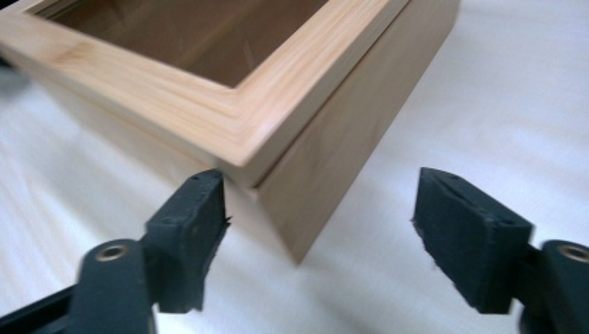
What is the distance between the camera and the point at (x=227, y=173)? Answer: 9.0cm
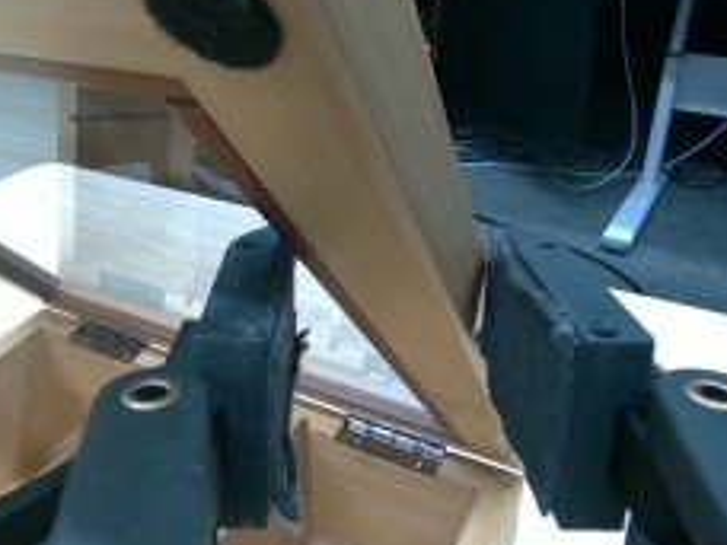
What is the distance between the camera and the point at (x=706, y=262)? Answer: 164.3cm
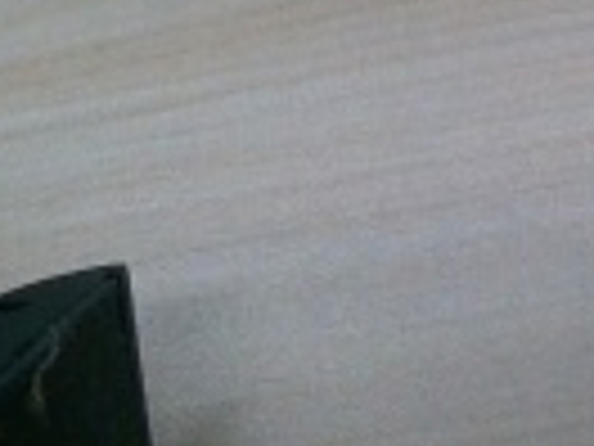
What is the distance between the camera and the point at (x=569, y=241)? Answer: 11.9cm
